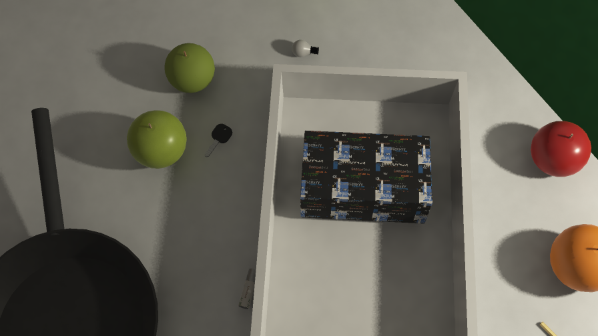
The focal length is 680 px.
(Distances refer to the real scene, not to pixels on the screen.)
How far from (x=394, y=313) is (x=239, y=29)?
480mm

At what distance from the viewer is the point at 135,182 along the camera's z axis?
94.0 centimetres

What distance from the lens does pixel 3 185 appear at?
94.1 cm

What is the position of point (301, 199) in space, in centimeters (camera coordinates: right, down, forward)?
(0.3, 4.0, 85.4)

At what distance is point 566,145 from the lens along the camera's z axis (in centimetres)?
87.4

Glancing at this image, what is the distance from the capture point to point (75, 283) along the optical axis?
0.88 metres

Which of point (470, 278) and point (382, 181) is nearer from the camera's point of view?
point (470, 278)

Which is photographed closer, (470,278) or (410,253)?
(470,278)

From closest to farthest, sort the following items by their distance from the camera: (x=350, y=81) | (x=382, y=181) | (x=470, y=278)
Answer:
(x=470, y=278)
(x=382, y=181)
(x=350, y=81)

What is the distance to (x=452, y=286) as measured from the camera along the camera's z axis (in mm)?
873

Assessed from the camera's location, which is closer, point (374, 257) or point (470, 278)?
point (470, 278)

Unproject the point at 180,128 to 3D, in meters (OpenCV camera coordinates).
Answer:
(-0.159, -0.053, 0.911)

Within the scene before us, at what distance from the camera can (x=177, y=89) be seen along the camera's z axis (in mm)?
968

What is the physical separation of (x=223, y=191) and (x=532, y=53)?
0.72m

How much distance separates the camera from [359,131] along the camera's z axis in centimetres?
96.0

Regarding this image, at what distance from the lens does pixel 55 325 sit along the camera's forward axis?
33.94 inches

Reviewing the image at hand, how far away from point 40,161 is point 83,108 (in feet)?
0.42

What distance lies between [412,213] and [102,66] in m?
0.51

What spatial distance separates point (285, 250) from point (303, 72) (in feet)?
0.79

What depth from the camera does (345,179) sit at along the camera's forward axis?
85.9cm

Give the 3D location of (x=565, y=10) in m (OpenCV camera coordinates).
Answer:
(0.456, -0.270, 1.163)

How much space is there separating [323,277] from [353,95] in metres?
0.26

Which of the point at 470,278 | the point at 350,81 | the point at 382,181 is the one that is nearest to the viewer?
the point at 470,278
